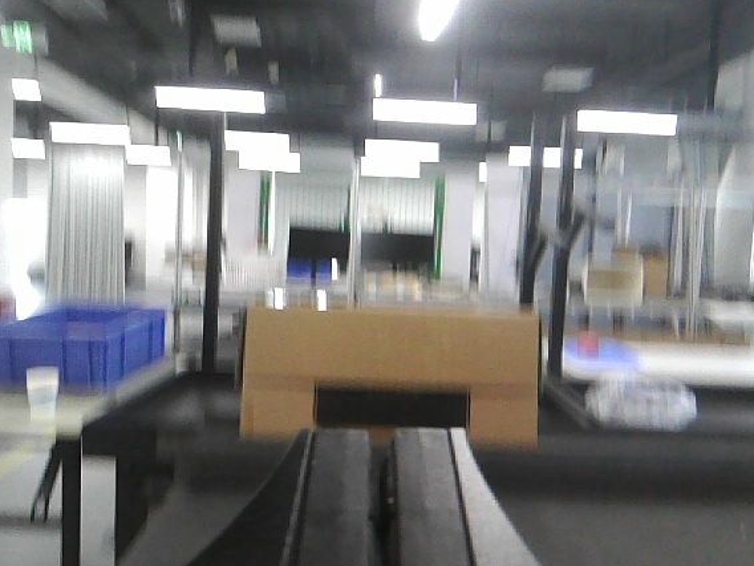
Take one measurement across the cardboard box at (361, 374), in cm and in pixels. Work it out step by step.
True size ≈ 46.2 cm
Edges: (243, 370), (536, 380)
Size in the image = √((536 - 243)² + (380 - 370)²) = 293 px
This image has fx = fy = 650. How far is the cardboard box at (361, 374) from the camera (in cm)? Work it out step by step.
Distance = focal length · true size / size in the image = 650 · 46.2 / 293 = 102.5 cm
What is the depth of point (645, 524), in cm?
98.1
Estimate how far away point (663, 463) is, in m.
1.042
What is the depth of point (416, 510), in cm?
8.3
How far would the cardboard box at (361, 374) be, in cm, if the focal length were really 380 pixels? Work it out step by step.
Distance = focal length · true size / size in the image = 380 · 46.2 / 293 = 59.9 cm
